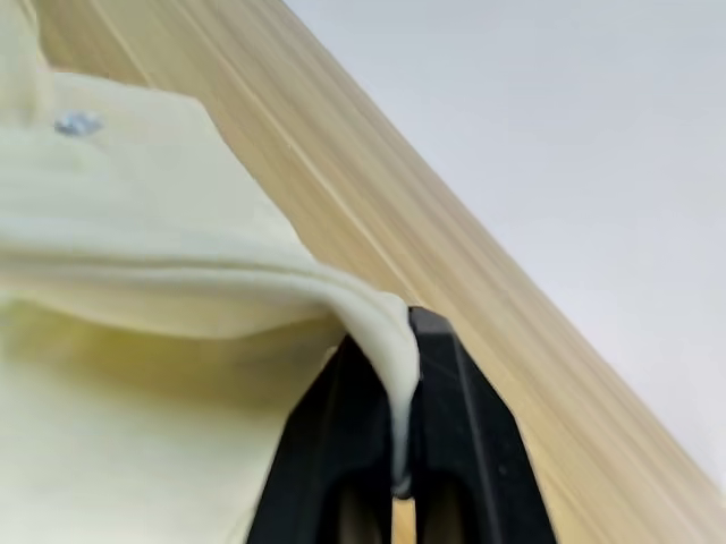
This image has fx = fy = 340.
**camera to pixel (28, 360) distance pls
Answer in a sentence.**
Pixel (28, 360) sits 16.0 cm from the camera.

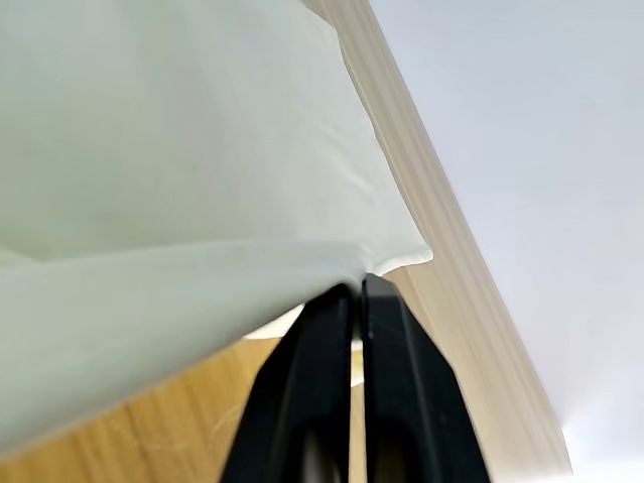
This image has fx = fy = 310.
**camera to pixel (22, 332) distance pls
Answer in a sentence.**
Pixel (22, 332) sits 8.2 cm from the camera.

